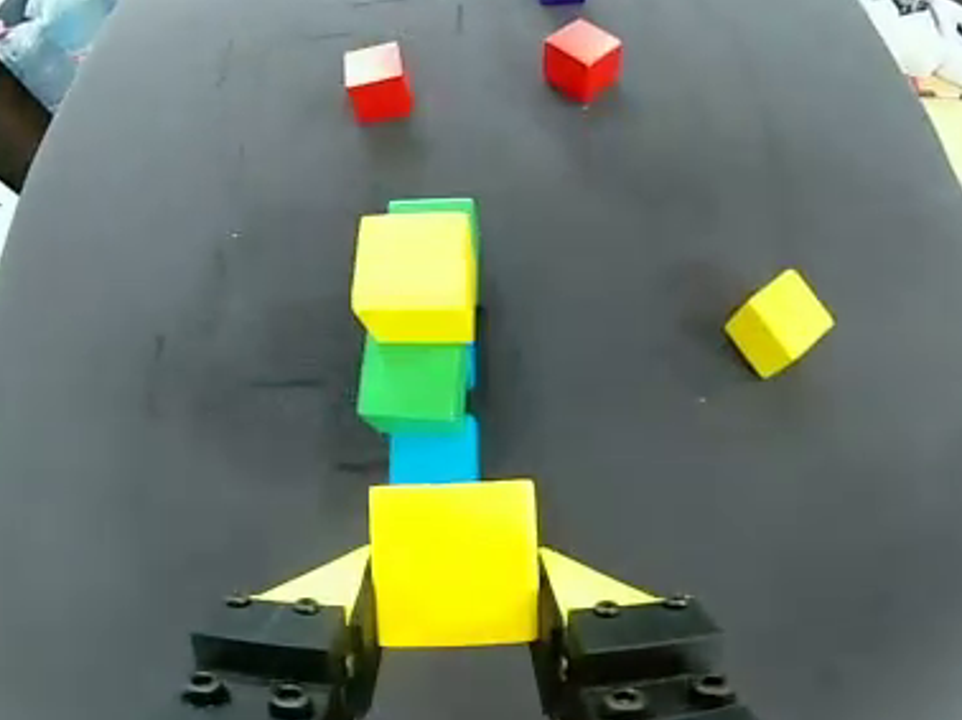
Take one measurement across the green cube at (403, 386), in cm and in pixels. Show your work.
True span: about 3.3 cm
Edge pixels: (359, 383), (463, 392)
Apparent span = sqrt((463 - 359)^2 + (392 - 383)^2) = 104 px
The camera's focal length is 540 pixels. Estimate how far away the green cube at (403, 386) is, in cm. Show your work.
Depth = focal length * true span / apparent span = 540 * 3.3 / 104 = 17.1 cm
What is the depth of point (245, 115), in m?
0.289
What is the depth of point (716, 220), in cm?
23.6
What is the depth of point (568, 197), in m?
0.247
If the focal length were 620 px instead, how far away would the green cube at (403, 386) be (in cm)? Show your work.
Depth = focal length * true span / apparent span = 620 * 3.3 / 104 = 19.7 cm
